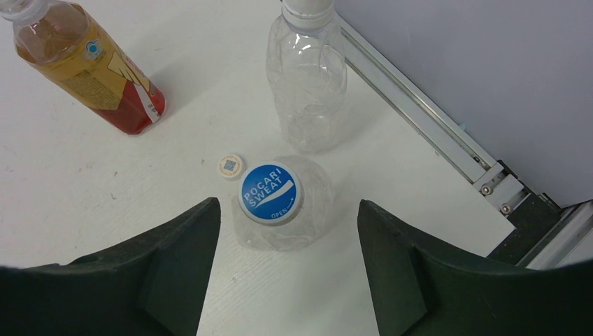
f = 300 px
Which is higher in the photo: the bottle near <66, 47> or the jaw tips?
the bottle near <66, 47>

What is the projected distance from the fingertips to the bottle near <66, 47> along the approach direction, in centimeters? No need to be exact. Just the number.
15

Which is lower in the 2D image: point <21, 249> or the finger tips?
point <21, 249>

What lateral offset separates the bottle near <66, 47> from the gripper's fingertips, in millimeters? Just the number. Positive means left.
184

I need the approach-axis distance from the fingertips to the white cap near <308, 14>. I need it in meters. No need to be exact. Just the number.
0.10

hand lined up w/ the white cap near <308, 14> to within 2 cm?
no

